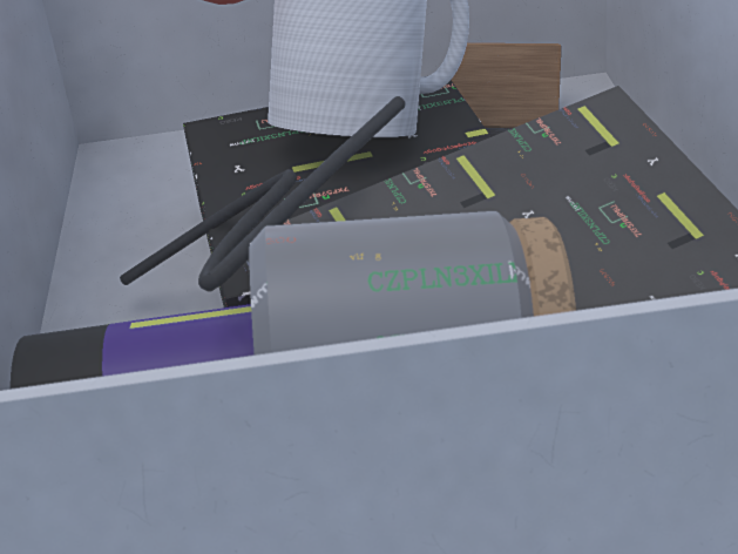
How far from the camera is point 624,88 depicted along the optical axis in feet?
2.909

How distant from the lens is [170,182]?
861 mm

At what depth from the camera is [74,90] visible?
90.3 centimetres

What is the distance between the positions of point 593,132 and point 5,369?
0.315 m

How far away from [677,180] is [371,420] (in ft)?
0.957

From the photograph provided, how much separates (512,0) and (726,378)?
61.1 cm

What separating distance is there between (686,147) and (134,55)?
0.388 metres

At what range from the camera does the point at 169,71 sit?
0.902 m

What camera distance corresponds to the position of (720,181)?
2.300 ft

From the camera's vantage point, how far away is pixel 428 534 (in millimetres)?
349

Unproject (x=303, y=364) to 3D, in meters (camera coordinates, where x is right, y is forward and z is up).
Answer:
(-0.016, 0.313, -0.022)

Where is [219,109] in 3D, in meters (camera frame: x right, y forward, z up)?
(-0.109, 0.921, 0.122)

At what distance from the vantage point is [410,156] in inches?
28.60

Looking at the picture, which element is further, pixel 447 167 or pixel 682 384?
pixel 447 167

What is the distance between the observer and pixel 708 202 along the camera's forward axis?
55.9cm
